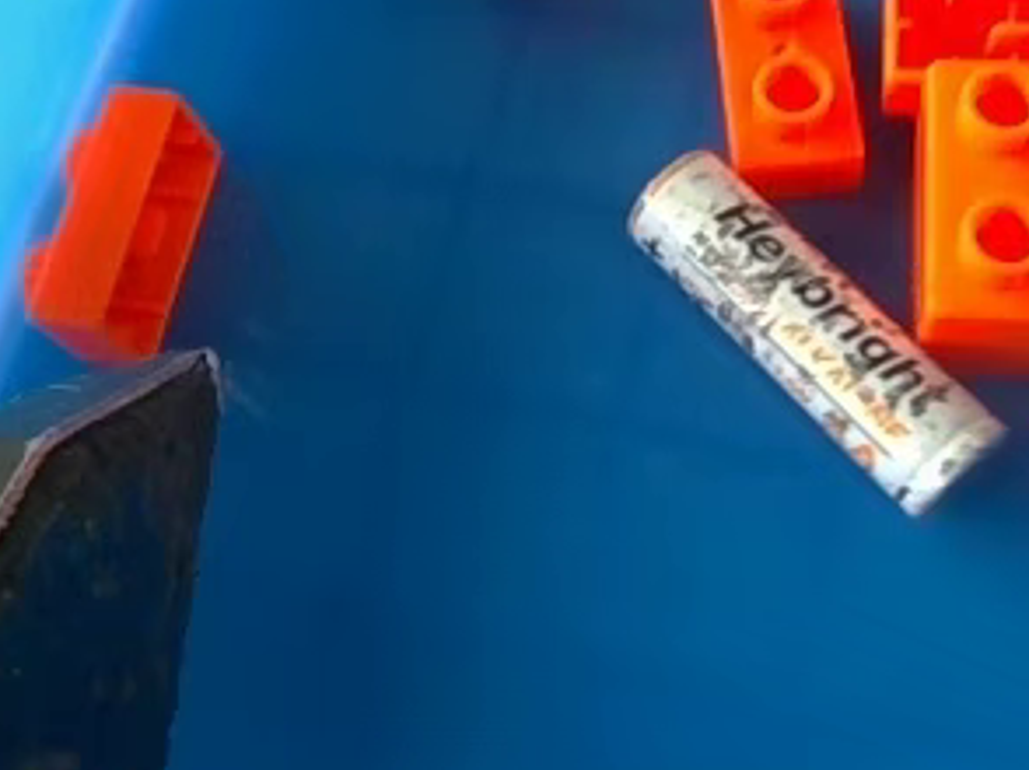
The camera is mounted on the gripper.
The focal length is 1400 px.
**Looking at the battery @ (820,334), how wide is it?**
0.5 inches

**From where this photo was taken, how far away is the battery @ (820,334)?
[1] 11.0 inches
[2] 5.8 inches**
[2] 5.8 inches

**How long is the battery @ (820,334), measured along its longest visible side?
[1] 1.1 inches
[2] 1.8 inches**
[2] 1.8 inches

